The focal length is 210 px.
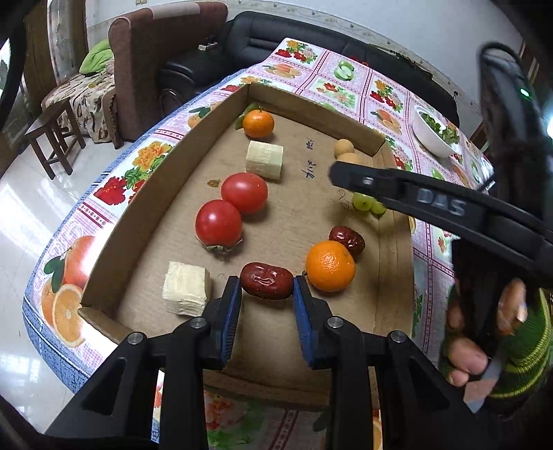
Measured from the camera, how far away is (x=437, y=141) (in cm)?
29.6

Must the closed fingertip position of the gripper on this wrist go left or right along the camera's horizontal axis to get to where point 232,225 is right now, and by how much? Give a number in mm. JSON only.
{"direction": "left", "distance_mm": 21}

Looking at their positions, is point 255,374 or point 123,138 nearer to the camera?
point 255,374

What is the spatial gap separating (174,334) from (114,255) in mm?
76

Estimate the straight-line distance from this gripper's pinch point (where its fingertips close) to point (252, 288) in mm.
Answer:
18

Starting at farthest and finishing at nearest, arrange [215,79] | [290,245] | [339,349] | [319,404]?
[215,79], [290,245], [319,404], [339,349]

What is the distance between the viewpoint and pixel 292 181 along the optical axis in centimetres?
20.0

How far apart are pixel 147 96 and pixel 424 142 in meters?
1.373

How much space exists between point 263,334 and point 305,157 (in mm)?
182

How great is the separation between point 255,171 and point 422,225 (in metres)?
0.222

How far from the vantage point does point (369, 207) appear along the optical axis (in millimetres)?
192

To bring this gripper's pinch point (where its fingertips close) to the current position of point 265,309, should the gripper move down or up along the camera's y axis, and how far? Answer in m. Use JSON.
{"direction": "down", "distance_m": 0.021}

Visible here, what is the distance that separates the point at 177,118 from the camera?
223 mm

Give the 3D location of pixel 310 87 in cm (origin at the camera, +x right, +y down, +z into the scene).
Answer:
(8.5, -26.8, 34.0)

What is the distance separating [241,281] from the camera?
0.386ft

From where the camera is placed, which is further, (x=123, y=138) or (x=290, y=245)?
(x=123, y=138)

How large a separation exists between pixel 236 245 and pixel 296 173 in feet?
0.324

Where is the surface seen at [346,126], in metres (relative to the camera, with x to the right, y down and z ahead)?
(0.106, -0.131, 0.244)

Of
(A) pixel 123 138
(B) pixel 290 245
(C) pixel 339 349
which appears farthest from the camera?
(A) pixel 123 138

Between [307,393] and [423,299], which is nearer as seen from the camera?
[307,393]

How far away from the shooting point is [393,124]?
35.6 cm

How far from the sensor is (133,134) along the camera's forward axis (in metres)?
1.122

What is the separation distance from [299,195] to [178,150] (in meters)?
0.113

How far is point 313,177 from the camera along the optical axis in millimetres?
210

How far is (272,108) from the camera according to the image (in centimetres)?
25.6

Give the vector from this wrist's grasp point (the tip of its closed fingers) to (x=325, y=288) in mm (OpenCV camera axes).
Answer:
(39, 6, 3)

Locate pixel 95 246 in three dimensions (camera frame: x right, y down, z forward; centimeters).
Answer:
(-13.6, 1.6, 12.9)
